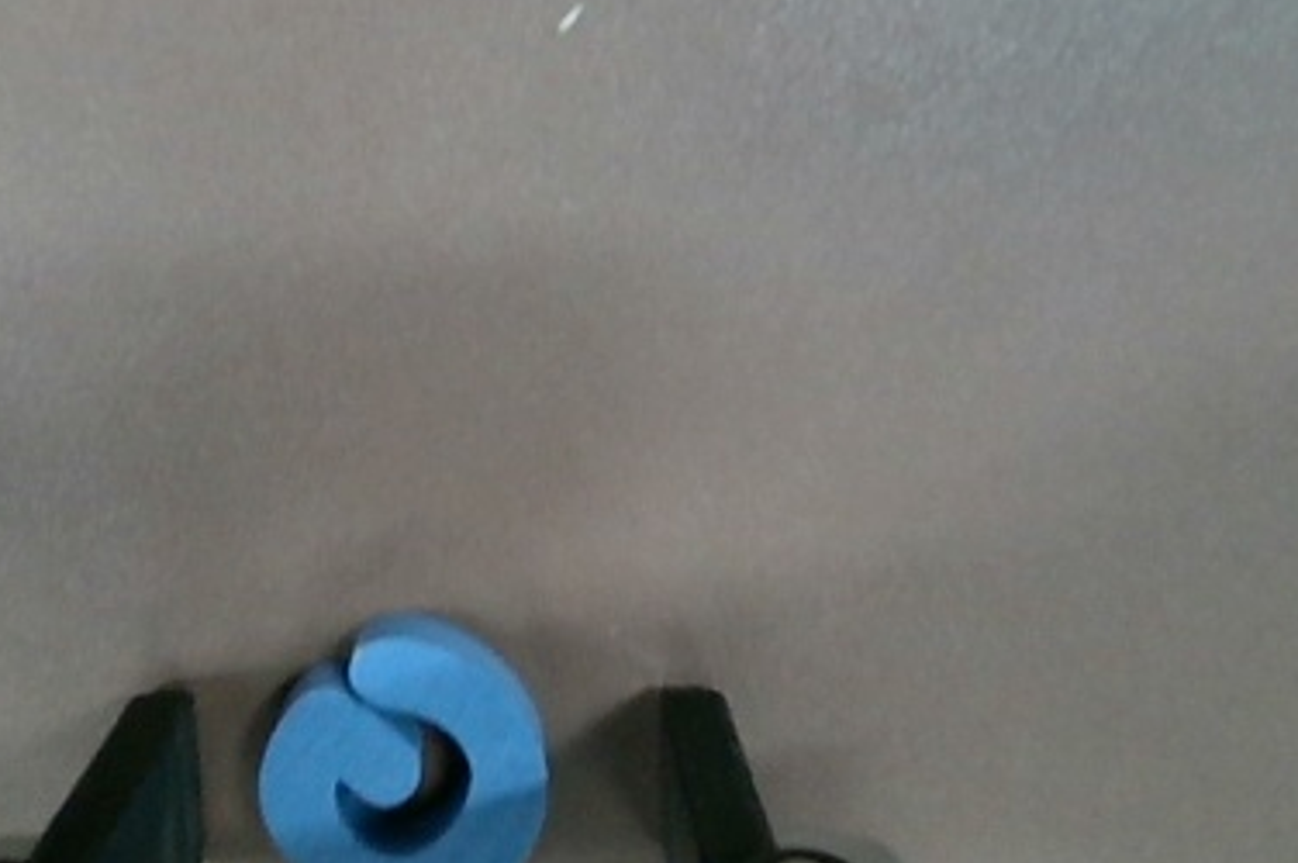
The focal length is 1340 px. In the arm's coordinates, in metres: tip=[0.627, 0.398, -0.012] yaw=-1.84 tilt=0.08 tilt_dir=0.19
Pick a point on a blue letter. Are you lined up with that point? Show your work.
Blue letter: at (405, 774)
Spot straight below the gripper: (424, 754)
Offset right in the image ≈ 0.000 m
Offset up in the image ≈ 0.004 m
Image right, in the arm's axes = (cos(yaw), sin(yaw)) = (cos(-1.84), sin(-1.84)) = (-0.266, -0.964)
Image up, in the arm's axes = (-sin(yaw), cos(yaw)) = (0.964, -0.266)
Move = offset right × image right + offset up × image up = 0.000 × (-0.266, -0.964) + 0.004 × (0.964, -0.266) = (0.004, -0.001) m
Target = tip + move = (0.627, 0.398) + (0.004, -0.001) = (0.631, 0.397) m
Length of the move = √(0.004² + (-0.001)²) = 0.004 m
Lined up (within 0.02 m)? 0.004 < 0.02, so yes
